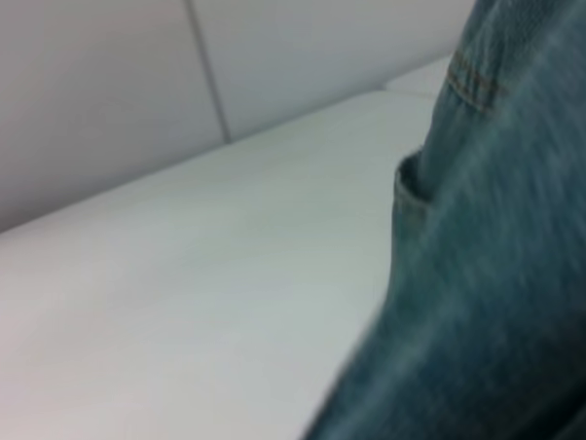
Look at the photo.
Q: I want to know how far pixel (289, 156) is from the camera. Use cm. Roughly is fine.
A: Maybe 58 cm.
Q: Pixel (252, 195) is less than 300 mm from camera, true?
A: nope
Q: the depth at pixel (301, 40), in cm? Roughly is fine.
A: It's 65 cm away.
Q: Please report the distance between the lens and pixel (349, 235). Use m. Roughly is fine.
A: 0.40 m, roughly.
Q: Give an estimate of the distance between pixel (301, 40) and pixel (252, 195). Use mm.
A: About 227 mm apart.
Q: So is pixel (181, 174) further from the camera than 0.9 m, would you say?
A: nope
